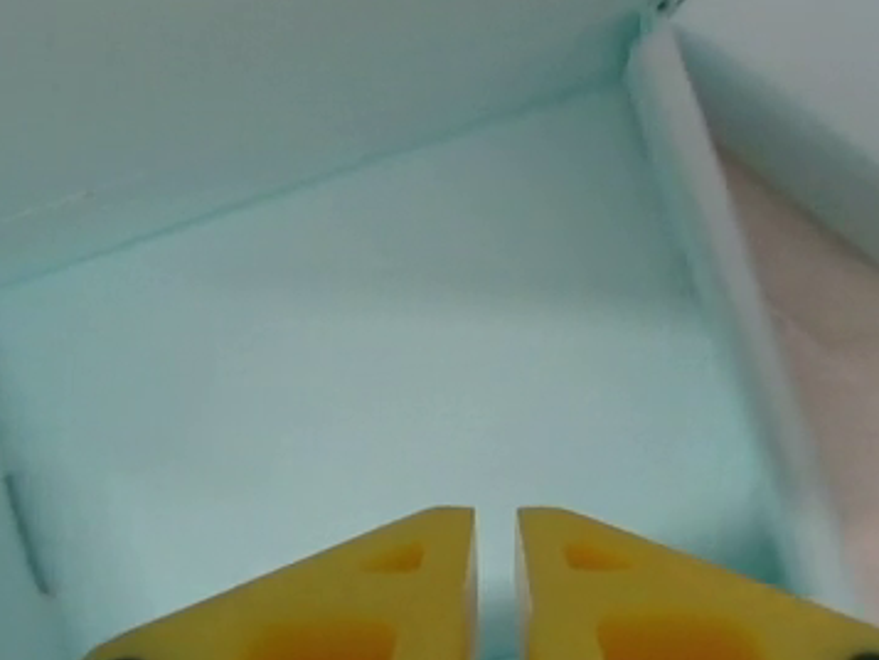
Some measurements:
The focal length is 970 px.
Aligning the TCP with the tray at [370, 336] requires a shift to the left.
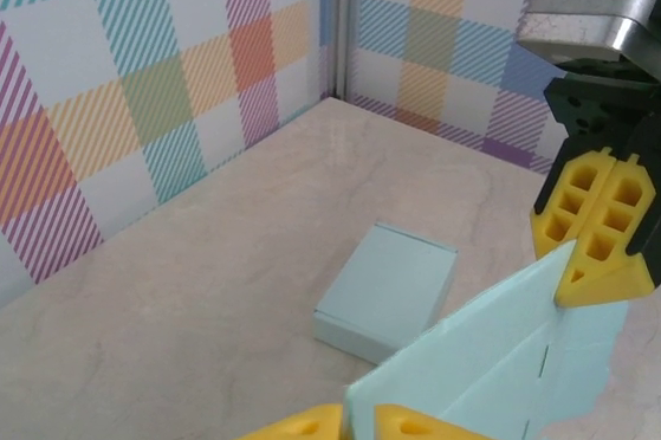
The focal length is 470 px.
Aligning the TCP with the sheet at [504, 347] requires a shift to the right.
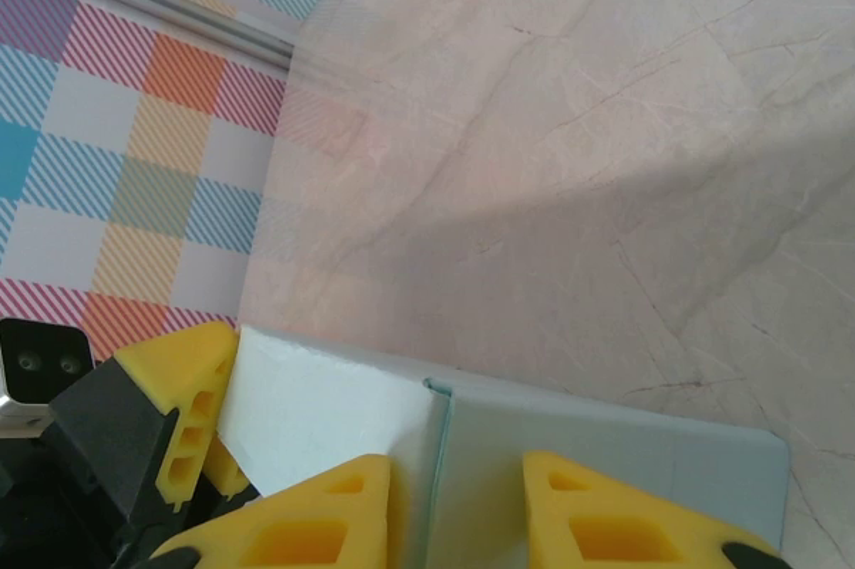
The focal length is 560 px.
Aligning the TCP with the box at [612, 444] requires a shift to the right.
